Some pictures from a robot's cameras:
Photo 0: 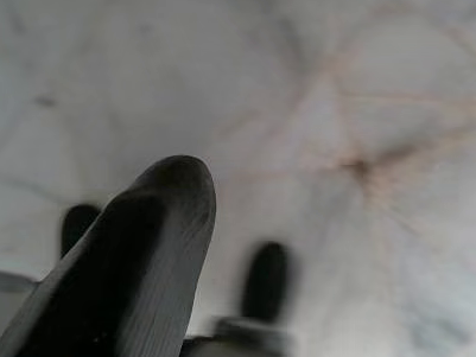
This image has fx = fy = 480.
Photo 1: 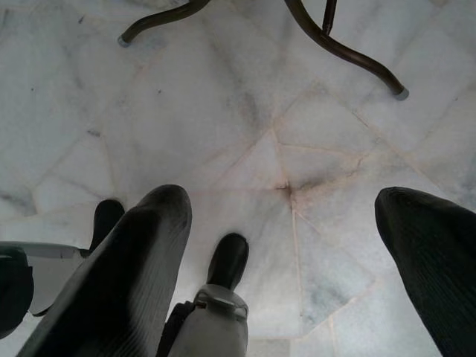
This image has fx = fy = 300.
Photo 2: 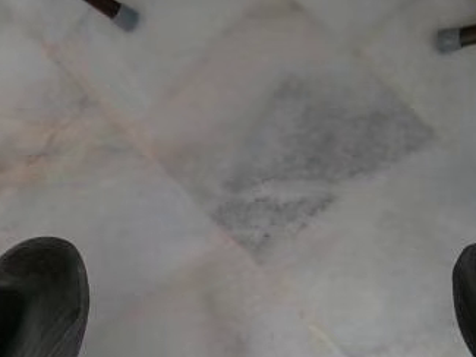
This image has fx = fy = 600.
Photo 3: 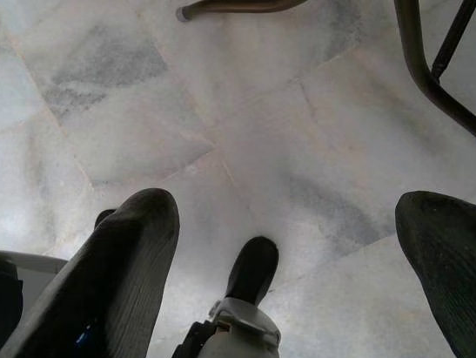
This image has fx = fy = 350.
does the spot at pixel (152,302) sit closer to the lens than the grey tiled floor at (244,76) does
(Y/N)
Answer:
Y
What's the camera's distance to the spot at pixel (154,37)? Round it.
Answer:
69 cm
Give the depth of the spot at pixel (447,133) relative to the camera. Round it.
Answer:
62 cm
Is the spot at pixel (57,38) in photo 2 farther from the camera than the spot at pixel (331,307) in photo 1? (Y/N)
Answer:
Y
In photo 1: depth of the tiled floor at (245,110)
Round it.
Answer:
67 cm
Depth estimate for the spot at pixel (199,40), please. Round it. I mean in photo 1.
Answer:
69 cm
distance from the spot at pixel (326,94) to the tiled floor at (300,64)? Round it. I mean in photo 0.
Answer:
6 cm
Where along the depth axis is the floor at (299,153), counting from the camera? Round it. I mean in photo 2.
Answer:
69 cm
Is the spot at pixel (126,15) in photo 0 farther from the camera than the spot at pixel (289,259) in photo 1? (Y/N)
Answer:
Y
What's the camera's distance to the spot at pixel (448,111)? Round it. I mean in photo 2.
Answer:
70 cm
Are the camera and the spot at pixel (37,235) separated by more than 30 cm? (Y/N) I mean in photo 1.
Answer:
Y
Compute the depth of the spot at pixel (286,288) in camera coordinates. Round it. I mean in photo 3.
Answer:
63 cm
